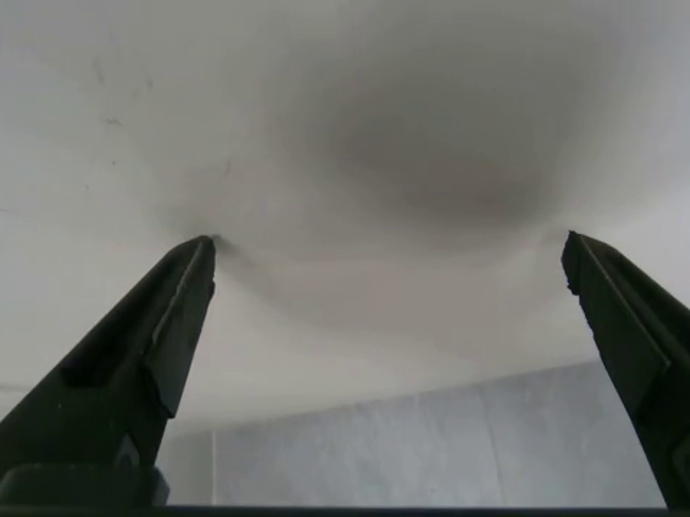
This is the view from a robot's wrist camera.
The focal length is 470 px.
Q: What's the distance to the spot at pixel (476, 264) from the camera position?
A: 18.6 cm
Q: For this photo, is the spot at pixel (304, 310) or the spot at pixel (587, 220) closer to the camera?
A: The spot at pixel (587, 220)
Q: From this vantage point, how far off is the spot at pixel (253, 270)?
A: 17.4 cm
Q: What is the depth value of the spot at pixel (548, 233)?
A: 16.4 cm
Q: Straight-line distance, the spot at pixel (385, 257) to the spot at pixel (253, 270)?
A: 4.9 cm
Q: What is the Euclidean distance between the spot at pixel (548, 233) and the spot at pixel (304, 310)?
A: 11.2 cm
